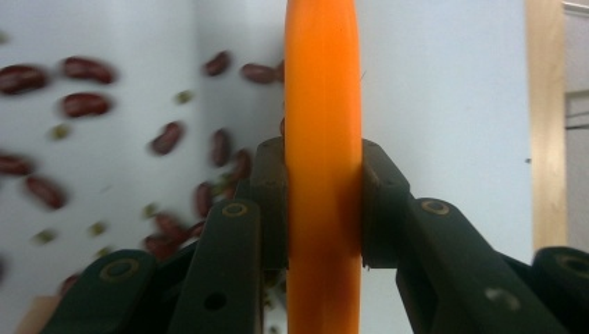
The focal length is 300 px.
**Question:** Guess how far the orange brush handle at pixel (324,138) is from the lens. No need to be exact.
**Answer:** 76 millimeters

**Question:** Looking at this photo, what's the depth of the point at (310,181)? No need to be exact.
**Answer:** 76 millimeters

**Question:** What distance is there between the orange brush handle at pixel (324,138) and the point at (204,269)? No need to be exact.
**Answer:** 41 millimeters

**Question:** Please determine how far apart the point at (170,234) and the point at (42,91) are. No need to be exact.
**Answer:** 70 millimeters

